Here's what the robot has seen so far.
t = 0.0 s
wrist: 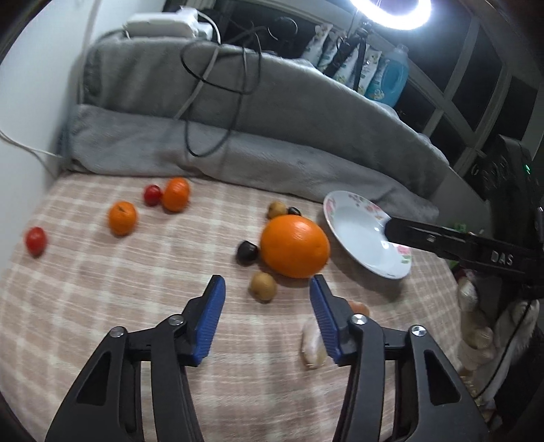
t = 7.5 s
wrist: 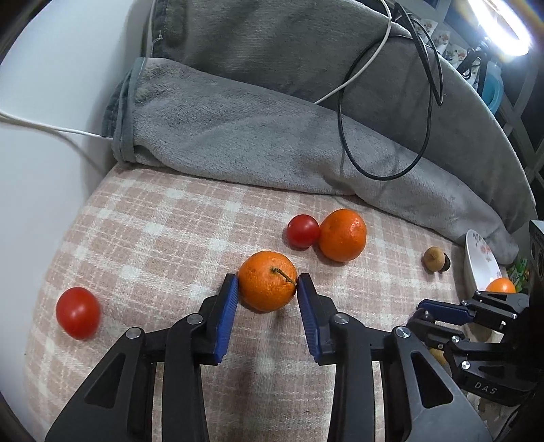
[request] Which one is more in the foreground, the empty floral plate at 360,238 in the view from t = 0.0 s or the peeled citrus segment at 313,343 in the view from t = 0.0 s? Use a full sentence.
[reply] Checking the empty floral plate at 360,238 in the view from t = 0.0 s against the peeled citrus segment at 313,343 in the view from t = 0.0 s, the one with less depth is the peeled citrus segment.
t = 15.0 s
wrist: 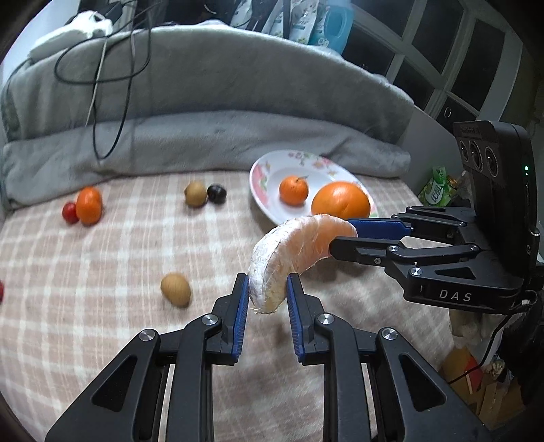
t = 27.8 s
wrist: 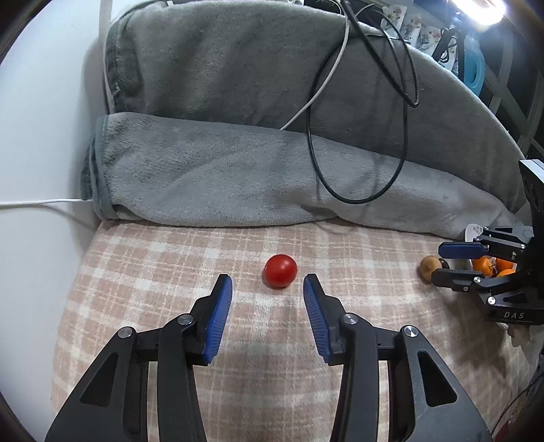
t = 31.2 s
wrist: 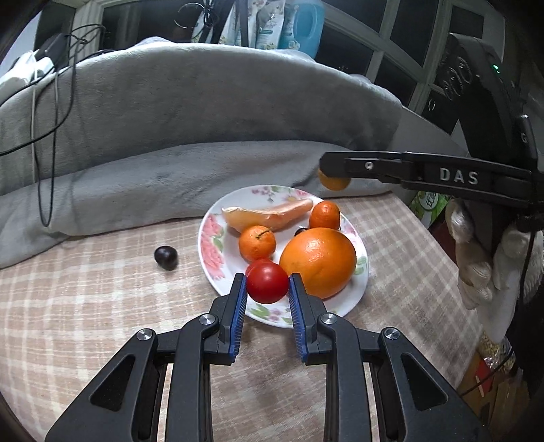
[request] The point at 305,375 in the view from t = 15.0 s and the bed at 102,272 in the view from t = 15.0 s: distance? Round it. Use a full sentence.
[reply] The bed at 102,272 in the view from t = 15.0 s lies at a distance from the point at 305,375 in the view from t = 15.0 s of about 0.21 meters.
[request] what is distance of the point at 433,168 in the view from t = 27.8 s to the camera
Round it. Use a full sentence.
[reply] In camera coordinates, the point at 433,168 in the view from t = 27.8 s has a depth of 0.21 meters.
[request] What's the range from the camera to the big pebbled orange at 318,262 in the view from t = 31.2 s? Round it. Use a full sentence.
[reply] The big pebbled orange at 318,262 in the view from t = 31.2 s sits 0.16 meters from the camera.
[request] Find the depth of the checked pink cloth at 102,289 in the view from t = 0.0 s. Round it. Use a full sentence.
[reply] Judging by eye, the checked pink cloth at 102,289 in the view from t = 0.0 s is 0.14 meters from the camera.
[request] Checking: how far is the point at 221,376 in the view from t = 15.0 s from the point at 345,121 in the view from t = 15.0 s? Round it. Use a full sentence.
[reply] Taking depth into account, the point at 221,376 in the view from t = 15.0 s and the point at 345,121 in the view from t = 15.0 s are 0.43 meters apart.
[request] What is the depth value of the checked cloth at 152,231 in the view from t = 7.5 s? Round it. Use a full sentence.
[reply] The estimated depth of the checked cloth at 152,231 in the view from t = 7.5 s from the camera is 0.14 meters.
